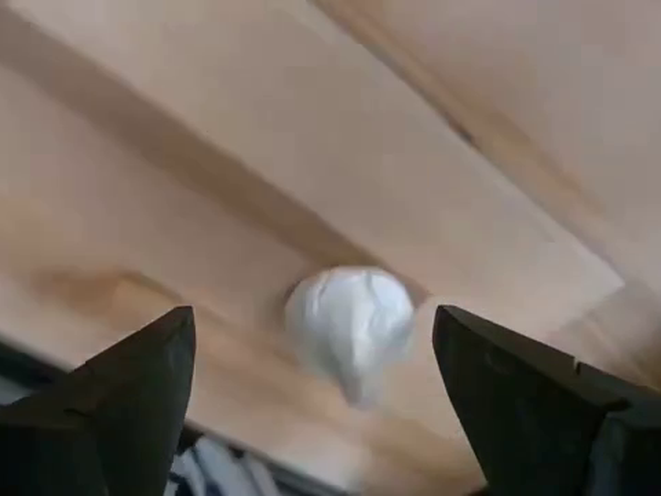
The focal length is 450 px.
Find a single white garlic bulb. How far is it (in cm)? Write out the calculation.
Position in the image: (351, 327)
Opposite edges: (314, 365), (397, 279)
Apparent size = √((397 - 314)² + (365 - 279)²) = 120 px
True size ≈ 3.0 cm
Depth = focal length × true size / apparent size = 450 × 3.0 / 120 = 11.2 cm
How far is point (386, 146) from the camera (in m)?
0.099
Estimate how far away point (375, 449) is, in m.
0.163
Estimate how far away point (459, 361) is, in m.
0.093
